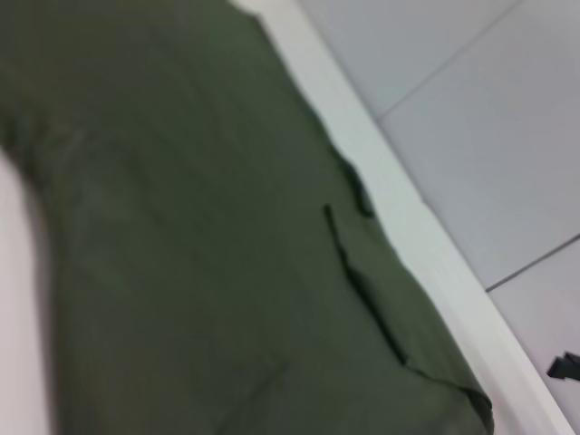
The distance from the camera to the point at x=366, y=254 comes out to 56.3 cm.
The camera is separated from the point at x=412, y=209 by 83.4 cm.
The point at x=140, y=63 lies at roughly 43.1 cm from the camera.
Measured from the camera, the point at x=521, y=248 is 85.9 cm away.
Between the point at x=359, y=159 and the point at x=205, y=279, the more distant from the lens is the point at x=359, y=159.
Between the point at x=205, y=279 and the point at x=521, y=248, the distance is 67.2 cm.
